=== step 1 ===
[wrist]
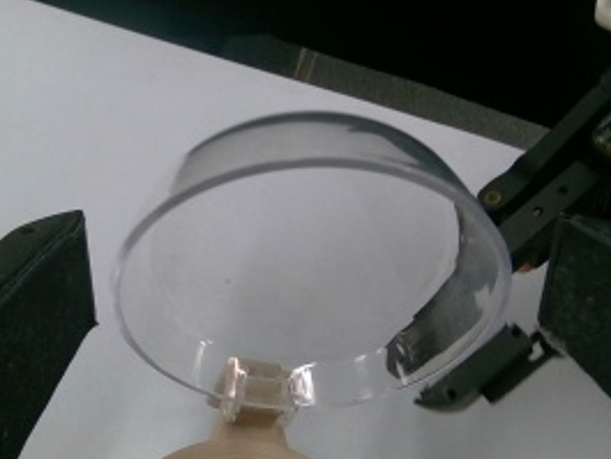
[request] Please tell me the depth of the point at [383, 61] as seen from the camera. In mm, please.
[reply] 1166 mm.
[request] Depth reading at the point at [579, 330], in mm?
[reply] 90 mm.
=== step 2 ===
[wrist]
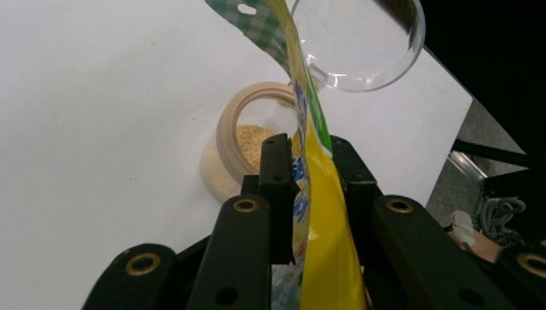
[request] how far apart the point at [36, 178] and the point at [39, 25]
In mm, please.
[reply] 133 mm.
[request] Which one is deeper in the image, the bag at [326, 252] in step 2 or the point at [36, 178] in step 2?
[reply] The point at [36, 178] in step 2.
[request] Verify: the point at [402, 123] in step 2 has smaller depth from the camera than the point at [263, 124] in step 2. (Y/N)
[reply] N.
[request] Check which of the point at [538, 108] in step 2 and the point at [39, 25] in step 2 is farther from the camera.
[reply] The point at [538, 108] in step 2.
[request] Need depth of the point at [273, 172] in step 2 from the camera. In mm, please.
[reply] 87 mm.
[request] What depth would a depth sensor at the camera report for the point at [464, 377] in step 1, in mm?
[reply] 162 mm.
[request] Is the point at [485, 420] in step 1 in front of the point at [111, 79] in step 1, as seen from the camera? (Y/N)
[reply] Y.
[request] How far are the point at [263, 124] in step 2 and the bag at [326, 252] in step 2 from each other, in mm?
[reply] 240 mm.
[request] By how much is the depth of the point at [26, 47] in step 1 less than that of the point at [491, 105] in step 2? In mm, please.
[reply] 914 mm.
